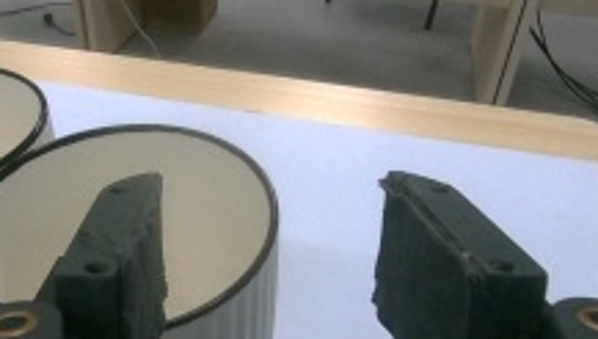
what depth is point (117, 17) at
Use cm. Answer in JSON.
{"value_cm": 191.3}

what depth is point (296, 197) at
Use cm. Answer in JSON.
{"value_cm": 32.6}

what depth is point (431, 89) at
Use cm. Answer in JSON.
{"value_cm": 190.0}

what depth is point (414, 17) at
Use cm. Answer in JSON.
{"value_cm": 235.2}

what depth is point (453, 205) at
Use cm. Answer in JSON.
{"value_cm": 9.1}

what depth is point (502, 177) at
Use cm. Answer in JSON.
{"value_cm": 35.7}

